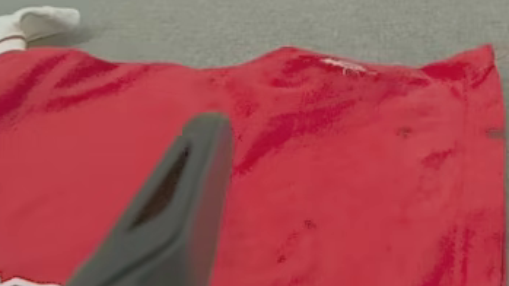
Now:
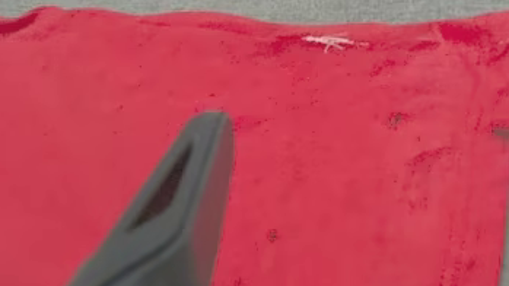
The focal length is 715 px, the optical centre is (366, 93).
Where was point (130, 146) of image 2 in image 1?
hidden
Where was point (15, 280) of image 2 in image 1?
out of view
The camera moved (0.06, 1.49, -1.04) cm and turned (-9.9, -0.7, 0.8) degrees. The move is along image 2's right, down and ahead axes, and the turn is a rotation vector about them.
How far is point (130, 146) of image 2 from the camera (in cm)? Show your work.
Same point in image 1: hidden, so can't triangulate
Depth by eye ≈ 27.1 cm
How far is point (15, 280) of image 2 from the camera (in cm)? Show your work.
Same point in image 1: out of view, so can't triangulate
Depth by eye ≈ 23.6 cm
